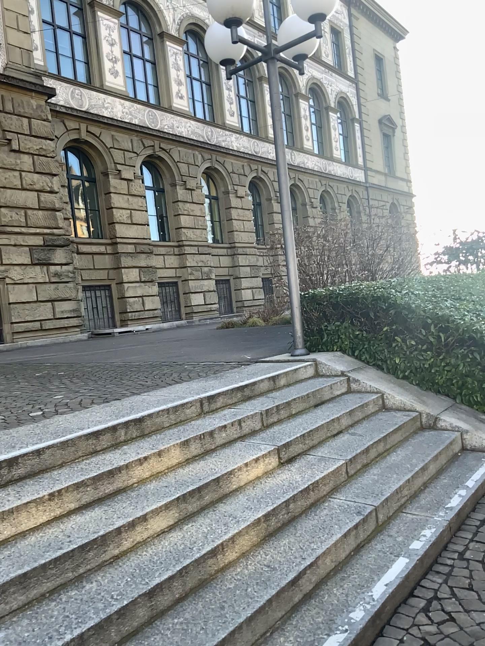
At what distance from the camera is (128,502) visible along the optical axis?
277 cm

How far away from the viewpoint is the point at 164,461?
3229 mm

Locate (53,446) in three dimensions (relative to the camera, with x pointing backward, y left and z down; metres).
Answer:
(-3.08, 1.08, 0.75)

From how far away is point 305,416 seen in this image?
4.27 metres

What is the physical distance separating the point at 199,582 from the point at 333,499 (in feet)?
3.72

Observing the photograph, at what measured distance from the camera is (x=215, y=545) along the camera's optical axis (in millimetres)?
2578

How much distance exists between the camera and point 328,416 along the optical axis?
4309 millimetres

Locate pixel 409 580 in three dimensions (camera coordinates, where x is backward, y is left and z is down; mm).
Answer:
(-2715, -849, 1339)

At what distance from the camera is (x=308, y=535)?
9.44ft

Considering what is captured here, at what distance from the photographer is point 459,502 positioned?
3.44 m

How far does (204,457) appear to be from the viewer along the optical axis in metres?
3.43

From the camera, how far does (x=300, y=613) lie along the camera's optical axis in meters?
2.44

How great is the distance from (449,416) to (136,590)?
11.2ft

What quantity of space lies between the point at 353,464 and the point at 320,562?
1.14 metres

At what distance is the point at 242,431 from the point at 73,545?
1.68m

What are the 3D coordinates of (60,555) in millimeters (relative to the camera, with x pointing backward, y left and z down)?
(-2314, 779, 1032)

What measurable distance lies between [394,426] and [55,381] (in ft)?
10.0
